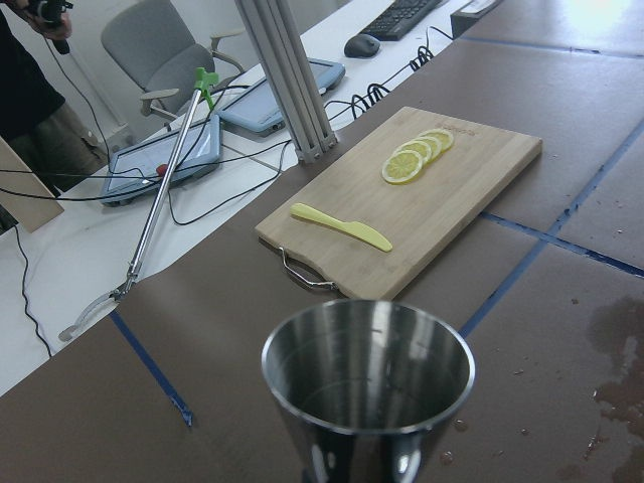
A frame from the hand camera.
Prompt: From where this photo was taken, how far away is the spot at pixel [246, 92]?
Response: roughly 1230 mm

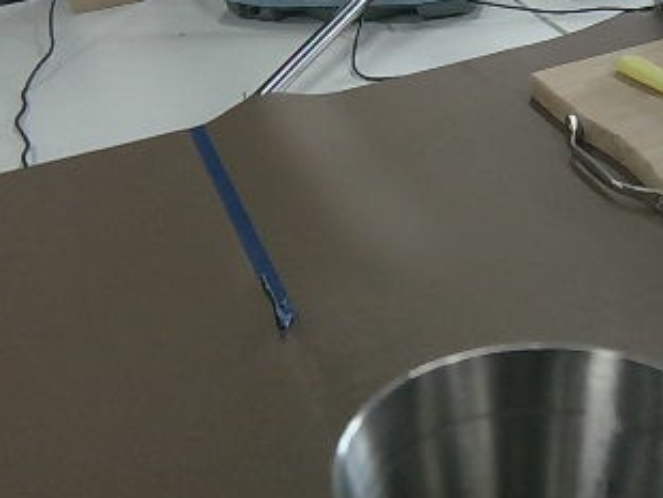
Prompt: From where this photo was taken, how far away is the spot at pixel [26, 161]?
Response: roughly 932 mm

